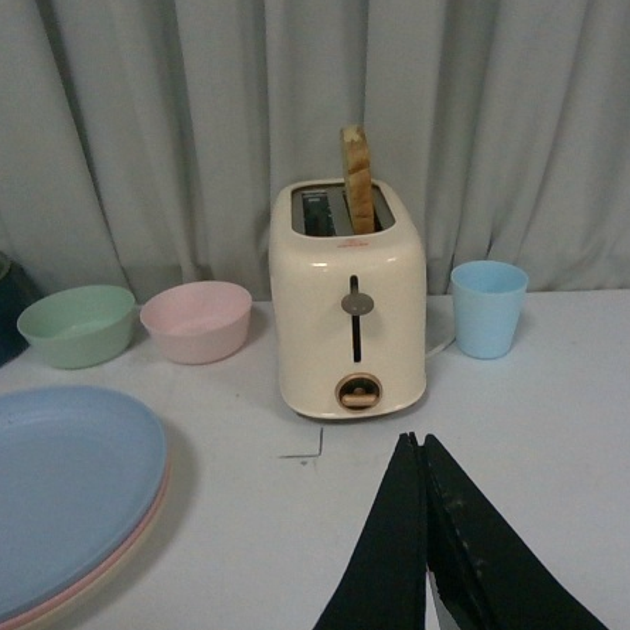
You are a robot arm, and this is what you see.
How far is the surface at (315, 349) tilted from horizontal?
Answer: about 88°
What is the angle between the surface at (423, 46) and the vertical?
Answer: about 3°
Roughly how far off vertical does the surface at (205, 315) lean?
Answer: about 27°
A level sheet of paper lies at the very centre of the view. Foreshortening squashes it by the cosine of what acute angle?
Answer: about 61°
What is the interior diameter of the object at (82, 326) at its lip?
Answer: about 109 millimeters
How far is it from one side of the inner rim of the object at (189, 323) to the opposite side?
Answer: about 107 millimeters
